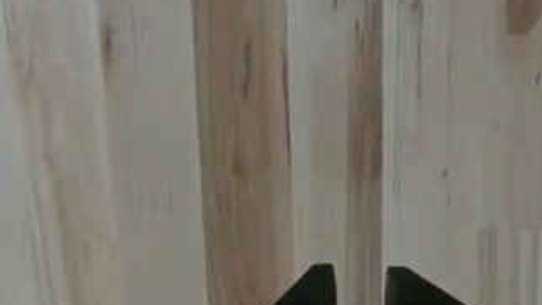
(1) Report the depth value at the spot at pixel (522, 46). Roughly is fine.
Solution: Relative to the camera, the spot at pixel (522, 46) sits at a depth of 254 mm.
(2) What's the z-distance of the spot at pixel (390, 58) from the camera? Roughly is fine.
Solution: The image puts the spot at pixel (390, 58) at a depth of 260 mm.
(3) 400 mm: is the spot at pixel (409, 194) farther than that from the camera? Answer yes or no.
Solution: No.
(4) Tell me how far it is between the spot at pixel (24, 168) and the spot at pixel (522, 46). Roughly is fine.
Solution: The actual distance between the spot at pixel (24, 168) and the spot at pixel (522, 46) is close to 247 mm.
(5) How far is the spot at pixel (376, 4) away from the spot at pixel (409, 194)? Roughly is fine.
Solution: Taking depth into account, the spot at pixel (376, 4) and the spot at pixel (409, 194) are 91 mm apart.
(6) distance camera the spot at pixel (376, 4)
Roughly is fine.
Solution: Measured from the camera, the spot at pixel (376, 4) is 259 mm away.
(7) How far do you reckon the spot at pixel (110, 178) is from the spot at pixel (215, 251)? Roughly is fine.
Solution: The estimated distance from the spot at pixel (215, 251) to the spot at pixel (110, 178) is 63 mm.
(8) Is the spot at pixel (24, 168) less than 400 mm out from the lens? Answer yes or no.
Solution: Yes.
